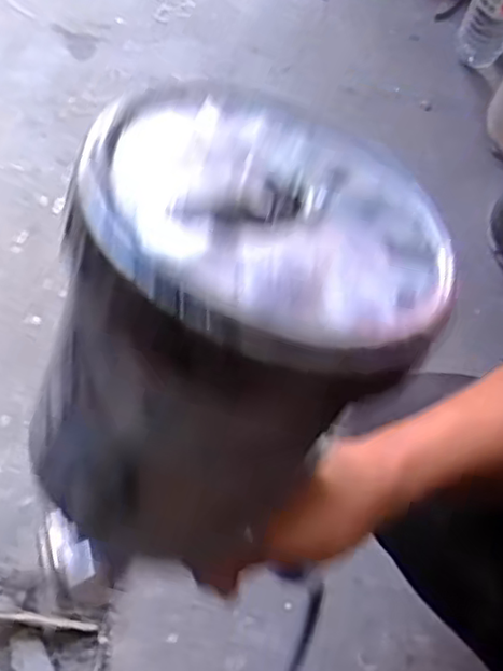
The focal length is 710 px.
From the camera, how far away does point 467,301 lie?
2.990 ft

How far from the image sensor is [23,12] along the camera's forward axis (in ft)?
3.254

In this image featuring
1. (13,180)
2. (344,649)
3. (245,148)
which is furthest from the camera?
(13,180)

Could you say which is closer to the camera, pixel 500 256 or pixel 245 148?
pixel 245 148

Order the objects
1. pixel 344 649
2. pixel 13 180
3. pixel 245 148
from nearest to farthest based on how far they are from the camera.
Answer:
1. pixel 245 148
2. pixel 344 649
3. pixel 13 180

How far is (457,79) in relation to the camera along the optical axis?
1.009m

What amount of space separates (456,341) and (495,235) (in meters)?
0.147

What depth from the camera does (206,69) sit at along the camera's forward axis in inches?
39.61

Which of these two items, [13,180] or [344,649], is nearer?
[344,649]

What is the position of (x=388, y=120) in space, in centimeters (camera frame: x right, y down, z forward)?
(19.0, -30.0, 98.3)

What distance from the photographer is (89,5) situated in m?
1.004

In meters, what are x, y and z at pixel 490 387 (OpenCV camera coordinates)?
(0.140, 0.030, 0.430)

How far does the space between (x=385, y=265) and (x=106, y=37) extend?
3.156 feet

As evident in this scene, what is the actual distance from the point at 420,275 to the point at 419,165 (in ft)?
2.767

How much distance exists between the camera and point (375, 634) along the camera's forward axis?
77.1cm

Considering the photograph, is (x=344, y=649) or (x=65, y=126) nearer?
(x=344, y=649)

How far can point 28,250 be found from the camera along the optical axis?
0.878 metres

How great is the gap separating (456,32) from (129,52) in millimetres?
463

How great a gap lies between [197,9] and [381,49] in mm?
273

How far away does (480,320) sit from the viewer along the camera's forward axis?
35.73 inches

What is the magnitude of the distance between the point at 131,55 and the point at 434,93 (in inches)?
17.00

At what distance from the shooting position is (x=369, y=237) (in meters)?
0.174

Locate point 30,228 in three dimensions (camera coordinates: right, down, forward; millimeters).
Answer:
(-284, -137, 893)
